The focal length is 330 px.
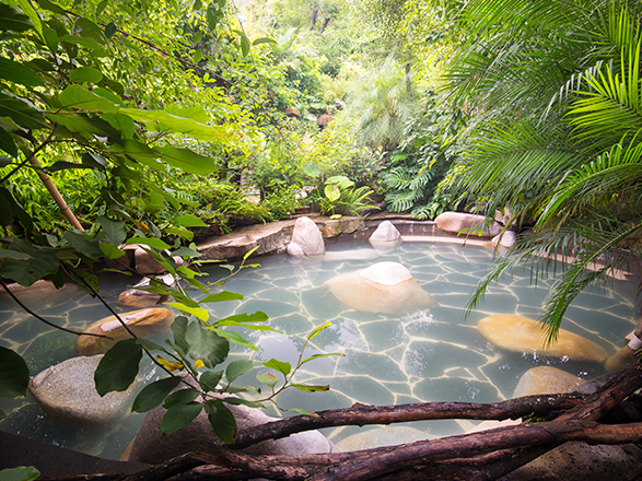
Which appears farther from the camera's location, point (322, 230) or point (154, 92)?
point (322, 230)

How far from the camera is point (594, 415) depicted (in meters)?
1.05

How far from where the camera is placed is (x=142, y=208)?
640mm

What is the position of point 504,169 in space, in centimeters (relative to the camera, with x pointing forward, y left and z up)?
(193, -107, 41)

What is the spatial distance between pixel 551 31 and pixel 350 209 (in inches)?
243

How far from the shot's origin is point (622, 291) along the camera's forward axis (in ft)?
14.0

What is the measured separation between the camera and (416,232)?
7.88 metres

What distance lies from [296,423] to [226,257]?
177 inches

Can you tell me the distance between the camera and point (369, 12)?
7338 mm

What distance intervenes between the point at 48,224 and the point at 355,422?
4.23 meters

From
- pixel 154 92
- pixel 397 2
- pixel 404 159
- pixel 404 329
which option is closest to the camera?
pixel 154 92

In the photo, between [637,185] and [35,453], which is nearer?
[35,453]

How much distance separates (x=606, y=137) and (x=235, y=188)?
5.14 metres

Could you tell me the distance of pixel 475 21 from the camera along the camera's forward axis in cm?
225

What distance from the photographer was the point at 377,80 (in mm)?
8237

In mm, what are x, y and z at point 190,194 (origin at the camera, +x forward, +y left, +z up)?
(4831, 1924, 686)

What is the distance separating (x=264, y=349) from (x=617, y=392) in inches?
102

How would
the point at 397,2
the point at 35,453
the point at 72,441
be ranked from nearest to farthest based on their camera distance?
the point at 35,453 → the point at 72,441 → the point at 397,2

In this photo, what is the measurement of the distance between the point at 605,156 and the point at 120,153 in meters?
1.96

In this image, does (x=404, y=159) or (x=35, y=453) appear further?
(x=404, y=159)

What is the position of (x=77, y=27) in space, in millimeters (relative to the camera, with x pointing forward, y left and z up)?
(612, 458, 399)

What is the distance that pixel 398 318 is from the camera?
12.1ft

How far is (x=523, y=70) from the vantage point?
198cm
